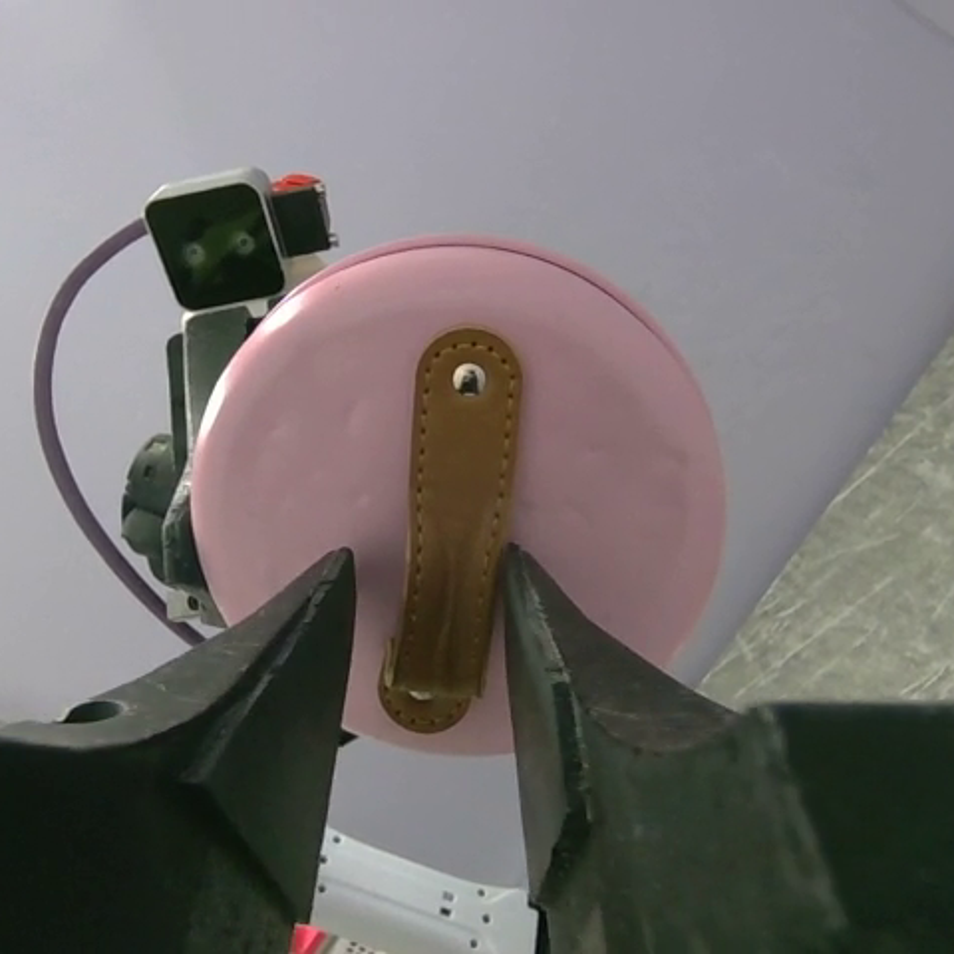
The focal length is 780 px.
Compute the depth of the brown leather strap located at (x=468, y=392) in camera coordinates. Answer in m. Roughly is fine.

0.14m.

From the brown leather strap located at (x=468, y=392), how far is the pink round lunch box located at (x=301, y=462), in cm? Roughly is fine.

3cm.

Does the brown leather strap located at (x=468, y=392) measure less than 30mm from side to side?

Yes.

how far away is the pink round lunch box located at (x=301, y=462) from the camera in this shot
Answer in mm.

144mm.

